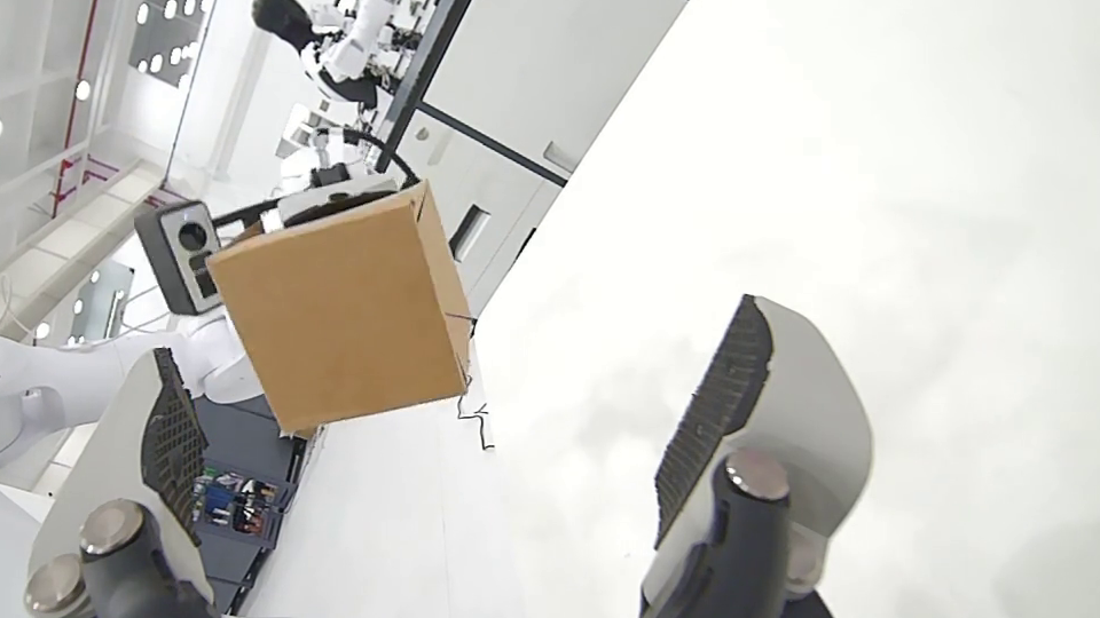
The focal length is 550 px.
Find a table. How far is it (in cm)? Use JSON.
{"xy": [905, 136], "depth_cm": 31.9}
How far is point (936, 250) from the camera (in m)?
0.28
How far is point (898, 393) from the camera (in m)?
0.27
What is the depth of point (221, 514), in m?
4.73
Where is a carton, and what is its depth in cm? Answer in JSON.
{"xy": [338, 319], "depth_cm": 20.6}
